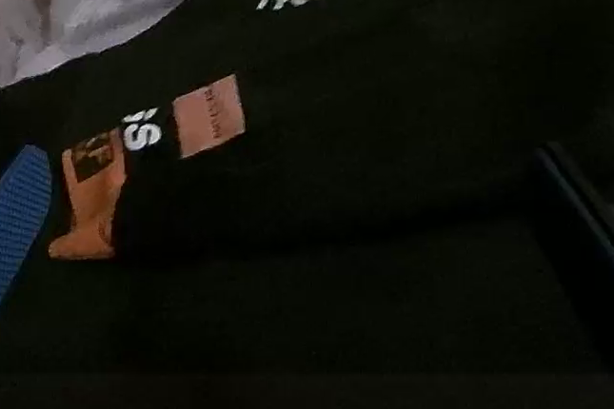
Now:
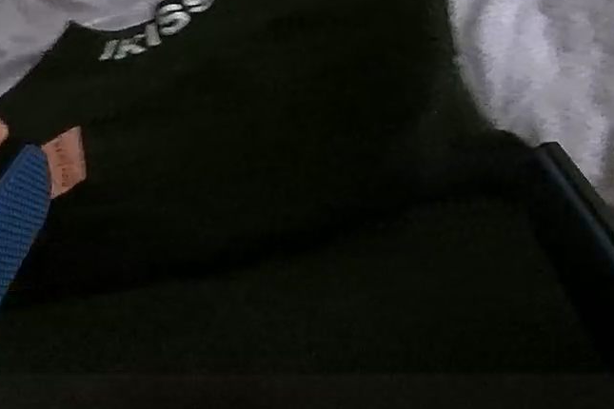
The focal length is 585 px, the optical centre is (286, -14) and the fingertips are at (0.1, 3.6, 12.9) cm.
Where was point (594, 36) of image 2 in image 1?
out of view
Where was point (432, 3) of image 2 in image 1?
out of view
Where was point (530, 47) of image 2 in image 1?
out of view
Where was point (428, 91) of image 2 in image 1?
out of view
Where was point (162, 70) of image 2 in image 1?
[319, 26]
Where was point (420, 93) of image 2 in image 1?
out of view
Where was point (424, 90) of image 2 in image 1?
out of view
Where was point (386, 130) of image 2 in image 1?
[592, 100]
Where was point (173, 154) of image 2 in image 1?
[348, 112]
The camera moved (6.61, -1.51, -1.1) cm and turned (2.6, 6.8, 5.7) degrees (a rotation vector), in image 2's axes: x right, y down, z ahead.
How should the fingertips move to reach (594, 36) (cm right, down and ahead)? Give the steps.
In image 1: out of view, so can't triangulate
Depth by eye ≈ 24.5 cm
Right of the camera ≈ 14.4 cm
Down from the camera ≈ 2.4 cm
Offset = (right, down, depth) - fingertips = (14.4, 2.4, 24.5) - (0.1, 3.6, 12.9) = (14.3, -1.2, 11.6) cm
Would closing now pinch that exact spot? no
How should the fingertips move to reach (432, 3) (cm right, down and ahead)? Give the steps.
In image 1: out of view, so can't triangulate
Depth by eye ≈ 28.5 cm
Right of the camera ≈ 7.3 cm
Down from the camera ≈ 0.9 cm
Offset = (right, down, depth) - fingertips = (7.3, 0.9, 28.5) - (0.1, 3.6, 12.9) = (7.2, -2.7, 15.6) cm
Would closing now pinch that exact spot? no
